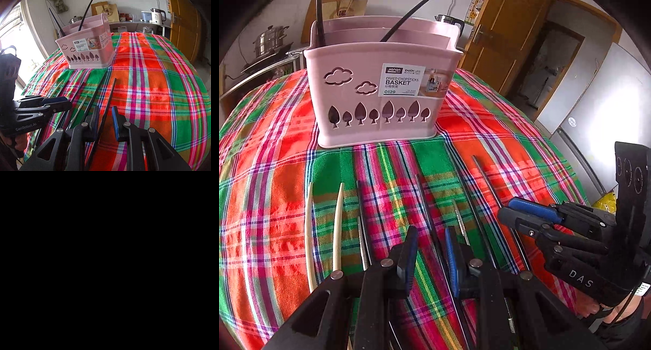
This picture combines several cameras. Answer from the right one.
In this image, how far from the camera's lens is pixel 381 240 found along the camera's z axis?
11.8 centimetres

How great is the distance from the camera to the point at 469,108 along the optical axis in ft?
0.893

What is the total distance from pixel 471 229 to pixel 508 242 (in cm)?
4.3

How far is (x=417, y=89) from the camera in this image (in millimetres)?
139

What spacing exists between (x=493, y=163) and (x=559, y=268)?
14.9 cm

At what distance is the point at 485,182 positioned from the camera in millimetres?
178

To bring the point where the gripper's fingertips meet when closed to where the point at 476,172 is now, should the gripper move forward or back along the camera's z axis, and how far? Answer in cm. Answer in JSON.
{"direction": "forward", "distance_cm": 5.2}

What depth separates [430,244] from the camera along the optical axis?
0.126 metres

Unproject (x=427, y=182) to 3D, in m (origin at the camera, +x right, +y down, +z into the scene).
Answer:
(-0.006, -0.006, 0.159)

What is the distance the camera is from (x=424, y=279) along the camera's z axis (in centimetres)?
11.0

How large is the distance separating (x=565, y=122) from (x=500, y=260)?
39.10 inches

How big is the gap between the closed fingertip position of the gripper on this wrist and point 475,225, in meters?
0.042

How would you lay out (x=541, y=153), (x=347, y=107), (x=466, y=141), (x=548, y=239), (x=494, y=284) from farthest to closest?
(x=541, y=153)
(x=466, y=141)
(x=347, y=107)
(x=548, y=239)
(x=494, y=284)

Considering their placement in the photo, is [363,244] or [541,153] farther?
[541,153]

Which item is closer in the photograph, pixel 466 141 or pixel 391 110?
pixel 391 110

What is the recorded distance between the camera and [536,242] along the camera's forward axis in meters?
0.111

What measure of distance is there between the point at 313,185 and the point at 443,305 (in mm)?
148

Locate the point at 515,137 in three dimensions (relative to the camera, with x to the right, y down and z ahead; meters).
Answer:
(0.144, -0.090, 0.254)

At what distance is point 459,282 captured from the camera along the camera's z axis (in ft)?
0.223

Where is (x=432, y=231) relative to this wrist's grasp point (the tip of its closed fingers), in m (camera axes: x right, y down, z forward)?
(-0.001, 0.000, 0.001)

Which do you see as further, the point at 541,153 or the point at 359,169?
the point at 541,153

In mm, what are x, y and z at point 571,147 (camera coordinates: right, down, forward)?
(784, -234, 677)

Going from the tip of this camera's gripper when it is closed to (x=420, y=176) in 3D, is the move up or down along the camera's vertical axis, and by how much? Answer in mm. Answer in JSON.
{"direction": "up", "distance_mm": 46}

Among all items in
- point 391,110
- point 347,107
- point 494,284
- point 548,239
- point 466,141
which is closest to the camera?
point 494,284

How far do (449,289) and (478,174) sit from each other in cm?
12.5

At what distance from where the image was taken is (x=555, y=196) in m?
0.206

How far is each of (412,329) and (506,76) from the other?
1.902 m
